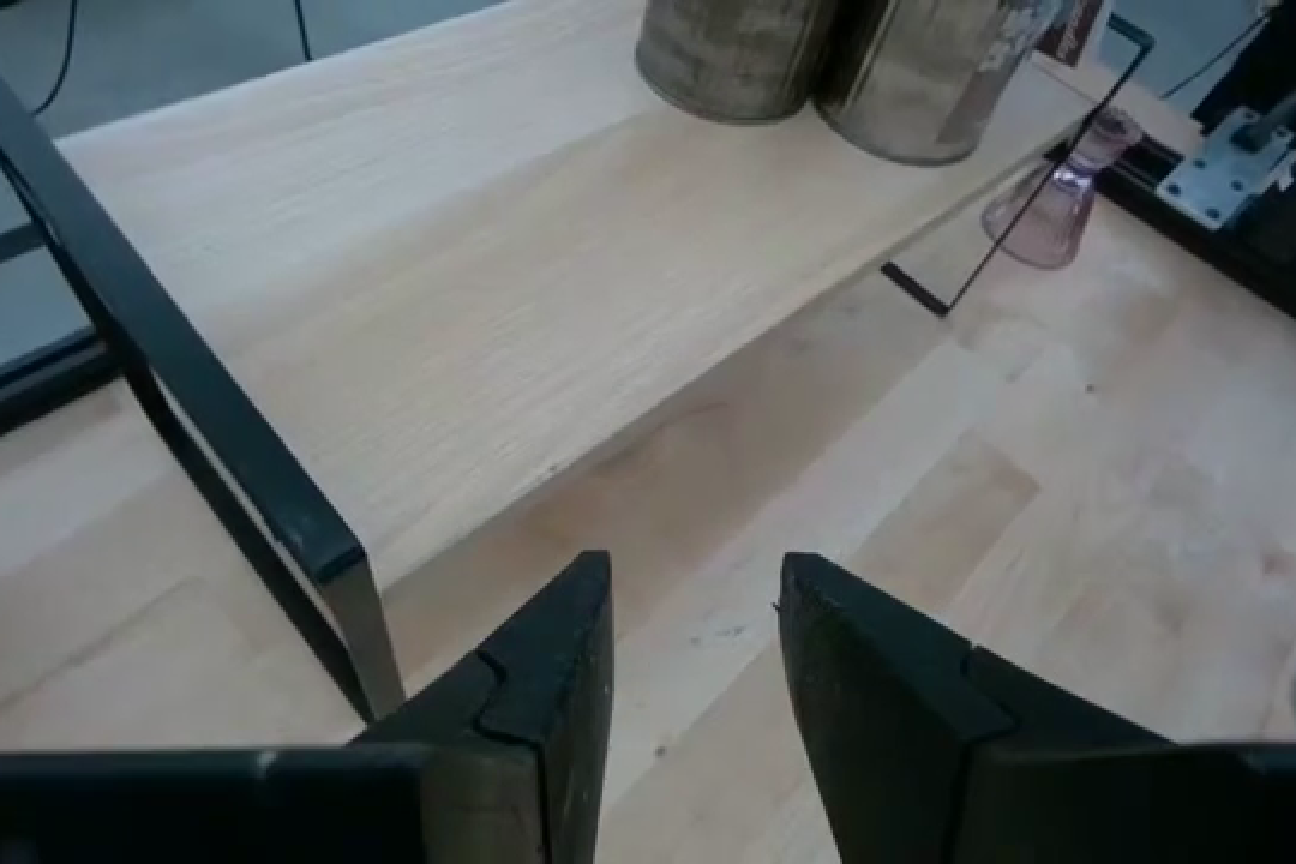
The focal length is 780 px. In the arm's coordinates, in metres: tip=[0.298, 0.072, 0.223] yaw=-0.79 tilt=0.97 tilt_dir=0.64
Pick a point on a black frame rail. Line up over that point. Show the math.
Black frame rail: pixel (272, 512)
Where the gripper would land: (523, 827)
Gap right in the image ≈ -0.072 m
Gap up in the image ≈ 0.032 m
Image right, in the arm's axes = (cos(yaw), sin(yaw)) = (cos(-0.79), sin(-0.79)) = (0.704, -0.710)
Image up, in the arm's axes = (-sin(yaw), cos(yaw)) = (0.710, 0.704)
Move = gap right × image right + gap up × image up = -0.072 × (0.704, -0.710) + 0.032 × (0.710, 0.704) = (-0.028, 0.074) m
Target = tip + move = (0.298, 0.072) + (-0.028, 0.074) = (0.270, 0.146) m
Distance to move = √((-0.028)² + 0.074²) = 0.079 m
Lined up already (within 0.02 m)? 0.079 ≥ 0.02, so no
